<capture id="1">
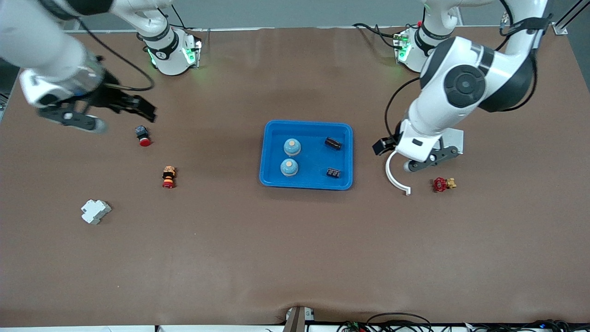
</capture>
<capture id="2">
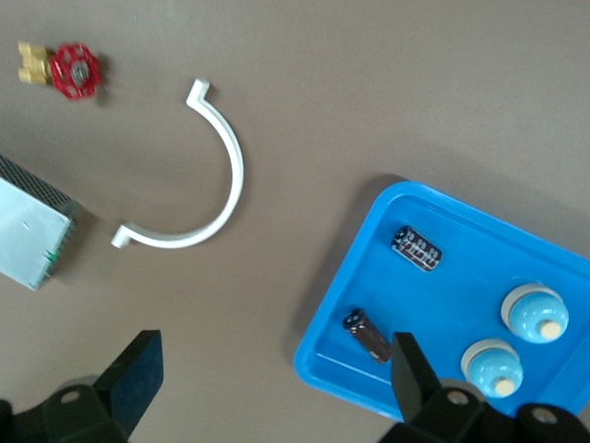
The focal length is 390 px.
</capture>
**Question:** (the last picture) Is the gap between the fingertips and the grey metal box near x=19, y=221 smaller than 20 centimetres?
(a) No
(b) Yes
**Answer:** (a)

